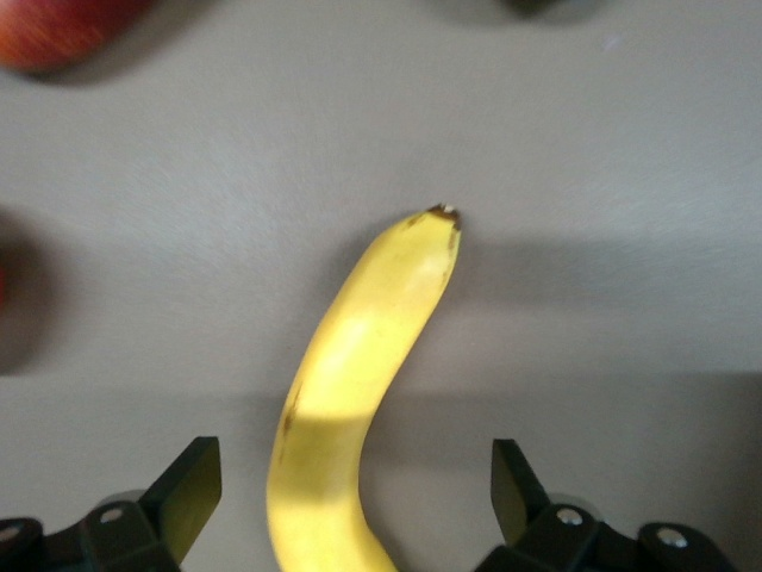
<question>Which side of the apple at pixel x=45, y=35 are the jaws on in the picture, left or right?</question>
<answer>right</answer>
<question>Which way must the apple at pixel x=45, y=35 move to reach the banana at pixel x=366, y=334, left or right?</question>
<answer>right</answer>
<question>Image-space vertical direction needed to move the apple at pixel x=45, y=35 onto the banana at pixel x=366, y=334: up or down?</question>
<answer>down</answer>
